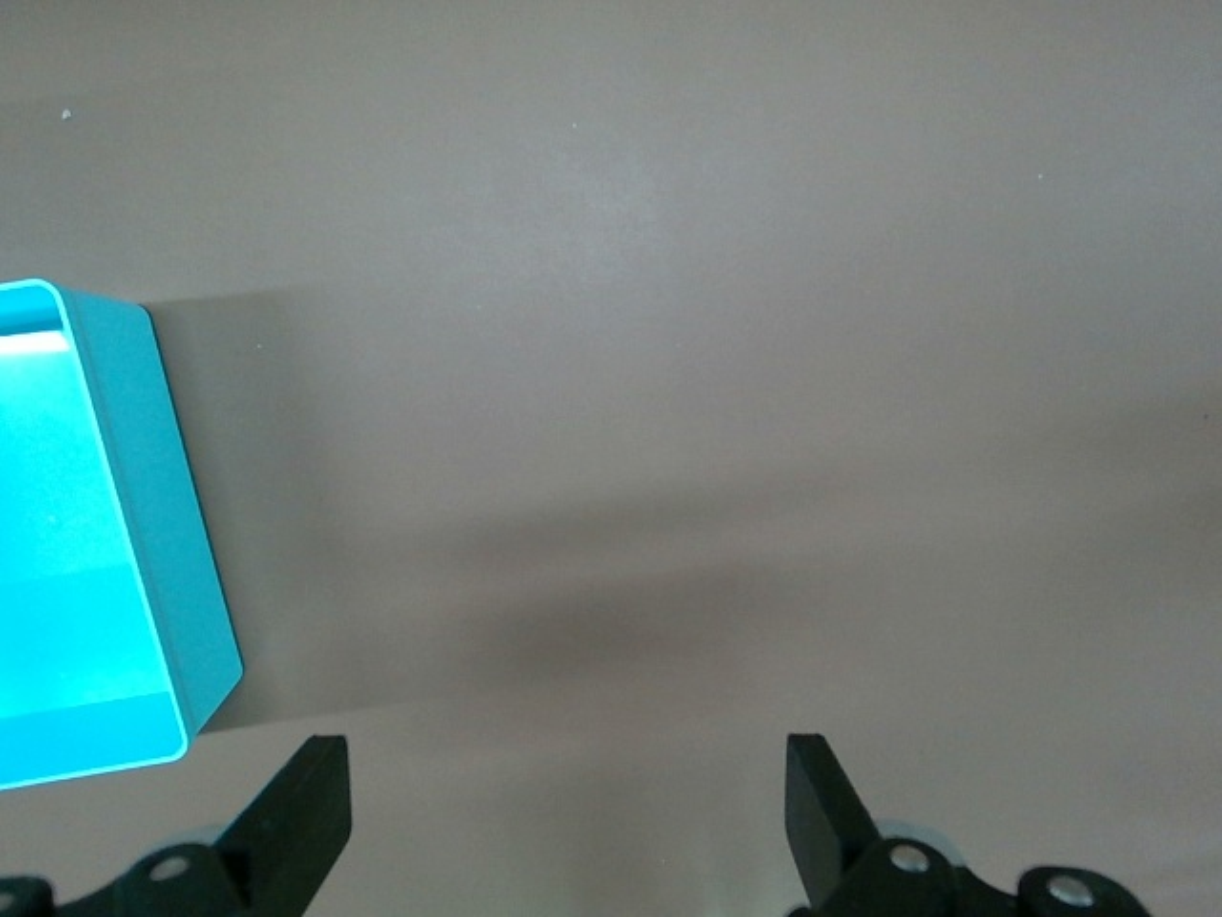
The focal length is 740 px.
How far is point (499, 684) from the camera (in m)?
0.600
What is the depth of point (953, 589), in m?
0.592
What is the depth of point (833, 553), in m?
0.584
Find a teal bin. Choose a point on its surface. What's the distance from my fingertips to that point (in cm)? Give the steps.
Where the fingertips would meet: pixel (570, 746), depth ~ 16.4 cm
Teal bin: pixel (121, 660), depth ~ 58.8 cm
Ahead = object depth - fingertip depth = 58.8 - 16.4 = 42.4 cm
Right of the fingertips ~ -38.7 cm
Down from the fingertips ~ 9.3 cm
Total distance = sqrt(ahead**2 + right**2 + down**2) = sqrt(42.4**2 + (-38.7)**2 + 9.3**2) = 58.2 cm
